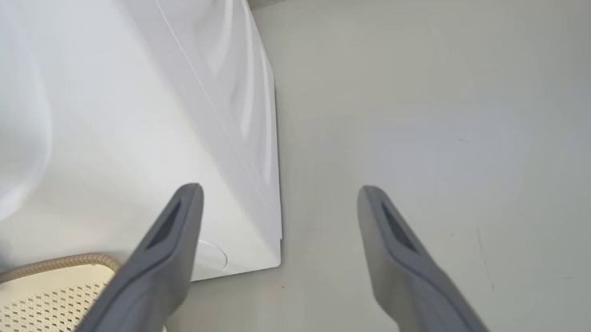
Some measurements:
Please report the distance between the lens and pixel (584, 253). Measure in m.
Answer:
0.401 metres
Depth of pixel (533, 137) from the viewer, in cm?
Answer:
49.6 centimetres
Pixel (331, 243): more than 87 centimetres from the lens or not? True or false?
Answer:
false
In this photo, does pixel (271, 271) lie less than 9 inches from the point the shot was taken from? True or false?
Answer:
false
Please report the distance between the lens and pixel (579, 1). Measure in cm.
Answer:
62.7 centimetres
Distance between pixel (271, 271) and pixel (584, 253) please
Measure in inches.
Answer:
12.8 inches
